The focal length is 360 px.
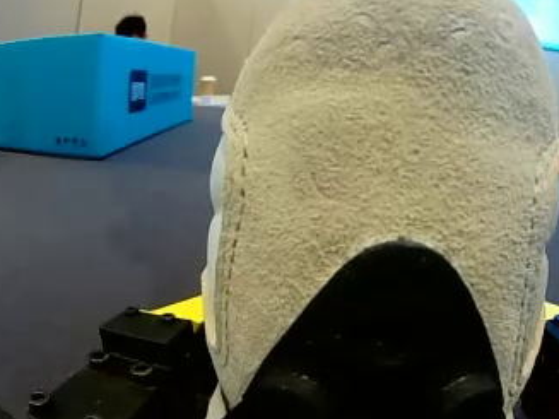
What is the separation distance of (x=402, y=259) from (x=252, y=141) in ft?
0.106

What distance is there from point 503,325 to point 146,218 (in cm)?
24.1

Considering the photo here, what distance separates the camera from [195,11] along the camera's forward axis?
93.75 inches

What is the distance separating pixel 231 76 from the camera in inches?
95.36

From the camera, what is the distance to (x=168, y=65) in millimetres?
546

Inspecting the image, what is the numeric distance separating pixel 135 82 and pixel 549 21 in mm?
1947

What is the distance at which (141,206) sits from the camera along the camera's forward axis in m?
0.273

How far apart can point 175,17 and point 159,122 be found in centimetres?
239.7

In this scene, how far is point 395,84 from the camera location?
5.5cm

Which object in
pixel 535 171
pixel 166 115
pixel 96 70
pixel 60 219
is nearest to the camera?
pixel 535 171

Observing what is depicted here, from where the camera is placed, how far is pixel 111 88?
381mm

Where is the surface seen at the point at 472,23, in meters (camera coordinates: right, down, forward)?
(0.033, -0.032, 0.050)

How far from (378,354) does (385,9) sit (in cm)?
5.8

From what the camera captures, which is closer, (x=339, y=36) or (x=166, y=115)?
(x=339, y=36)

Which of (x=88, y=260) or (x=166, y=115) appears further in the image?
(x=166, y=115)

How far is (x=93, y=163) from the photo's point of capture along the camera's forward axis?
372 mm

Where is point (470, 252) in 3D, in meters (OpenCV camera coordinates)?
(0.031, 0.008, 0.053)

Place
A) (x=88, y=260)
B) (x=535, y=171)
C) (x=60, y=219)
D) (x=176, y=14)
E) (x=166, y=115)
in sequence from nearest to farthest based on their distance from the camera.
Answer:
(x=535, y=171) → (x=88, y=260) → (x=60, y=219) → (x=166, y=115) → (x=176, y=14)

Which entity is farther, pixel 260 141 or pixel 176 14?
pixel 176 14

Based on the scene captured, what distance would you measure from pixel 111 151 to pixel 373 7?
0.421 m

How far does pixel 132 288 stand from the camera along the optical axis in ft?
0.560

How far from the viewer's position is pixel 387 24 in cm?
5.3

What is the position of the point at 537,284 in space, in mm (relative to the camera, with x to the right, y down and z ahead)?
(47, 16, 55)
